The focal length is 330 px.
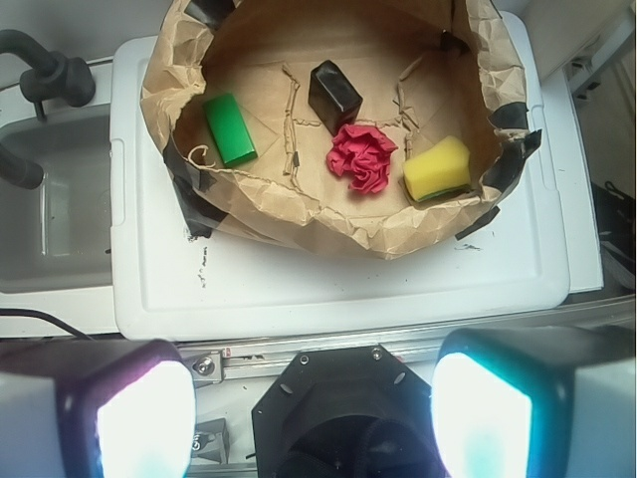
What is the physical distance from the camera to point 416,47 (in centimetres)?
29.7

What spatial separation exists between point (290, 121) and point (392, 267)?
0.164 m

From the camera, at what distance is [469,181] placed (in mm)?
267

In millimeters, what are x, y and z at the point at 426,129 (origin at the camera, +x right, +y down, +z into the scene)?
(113, -104, 295)

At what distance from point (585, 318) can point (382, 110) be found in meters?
0.283

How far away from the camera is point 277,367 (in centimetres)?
29.8

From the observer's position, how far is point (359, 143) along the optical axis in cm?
28.1

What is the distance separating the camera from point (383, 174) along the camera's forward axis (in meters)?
0.287

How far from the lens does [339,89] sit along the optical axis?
27.1 cm

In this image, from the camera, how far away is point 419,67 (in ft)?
0.979

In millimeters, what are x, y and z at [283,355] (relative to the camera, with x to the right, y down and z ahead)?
(-18, 102, 300)

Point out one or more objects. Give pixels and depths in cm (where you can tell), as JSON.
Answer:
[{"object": "red cloth wad", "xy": [364, 157], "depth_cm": 28.0}, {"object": "crumpled brown paper nest", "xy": [299, 215], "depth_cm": 19.1}, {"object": "small glossy black box", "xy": [333, 97]}, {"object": "white tray", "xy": [329, 285]}]

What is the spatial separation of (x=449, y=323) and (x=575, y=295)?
0.441ft

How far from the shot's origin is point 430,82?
0.295m

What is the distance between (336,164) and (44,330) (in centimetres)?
33.4
